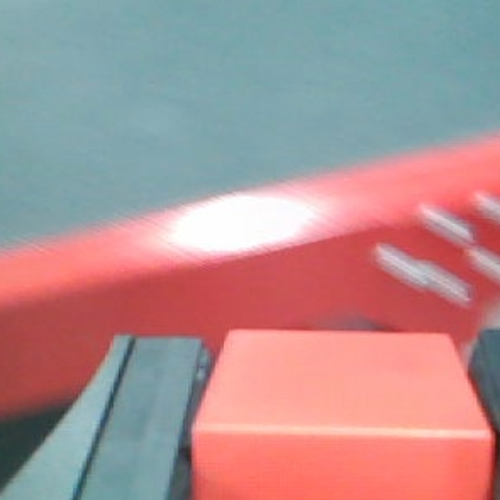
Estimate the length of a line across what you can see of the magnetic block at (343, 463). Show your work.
Real span ≈ 3.2 cm
Endpoints: (194, 463), (492, 463)
Apparent span = 492 - 194 = 298 px
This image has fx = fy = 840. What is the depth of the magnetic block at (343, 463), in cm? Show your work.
Depth = focal length · real span / apparent span = 840 · 3.2 / 298 = 9.0 cm
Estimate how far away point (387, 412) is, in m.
0.095
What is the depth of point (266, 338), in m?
0.115
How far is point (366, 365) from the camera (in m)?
0.107
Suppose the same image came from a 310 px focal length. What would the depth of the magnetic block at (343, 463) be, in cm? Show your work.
Depth = focal length · real span / apparent span = 310 · 3.2 / 298 = 3.3 cm
